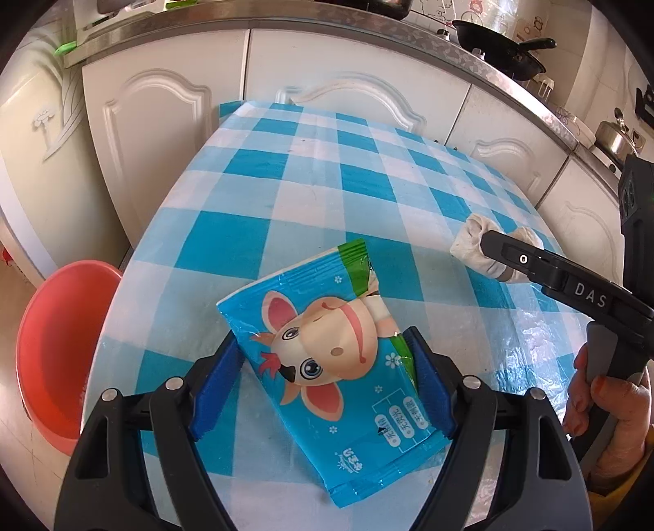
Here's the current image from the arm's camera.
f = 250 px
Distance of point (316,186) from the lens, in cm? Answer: About 22.2 cm
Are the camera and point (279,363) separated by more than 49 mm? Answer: Yes
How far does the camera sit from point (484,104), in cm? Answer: About 35.0 cm
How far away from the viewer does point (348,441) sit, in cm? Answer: About 8.4 cm
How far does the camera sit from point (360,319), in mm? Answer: About 106 mm
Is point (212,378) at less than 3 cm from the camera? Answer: No
